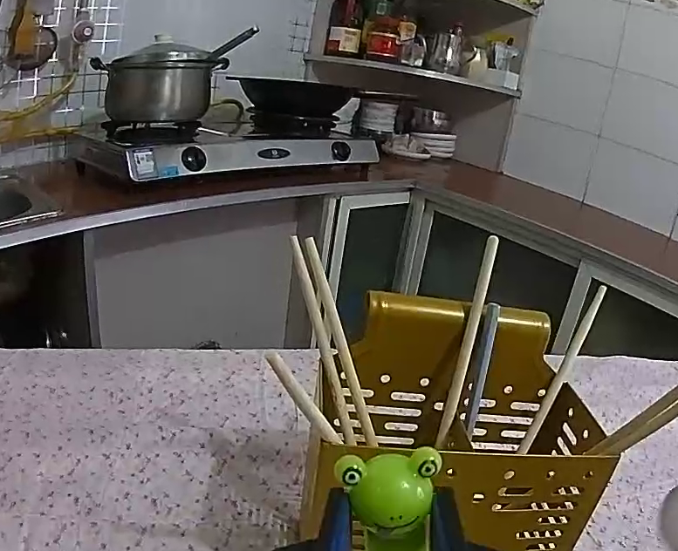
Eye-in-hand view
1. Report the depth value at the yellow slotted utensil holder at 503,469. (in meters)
The depth is 0.229 meters.
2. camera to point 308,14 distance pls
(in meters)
Roughly 1.731 meters.
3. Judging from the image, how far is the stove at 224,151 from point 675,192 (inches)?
Around 53.2 inches, point to point.
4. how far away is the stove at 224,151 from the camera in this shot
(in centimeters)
It's roughly 111.9 centimeters from the lens.
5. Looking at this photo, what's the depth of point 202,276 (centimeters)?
Depth: 117.9 centimeters.
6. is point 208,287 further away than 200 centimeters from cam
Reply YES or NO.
NO
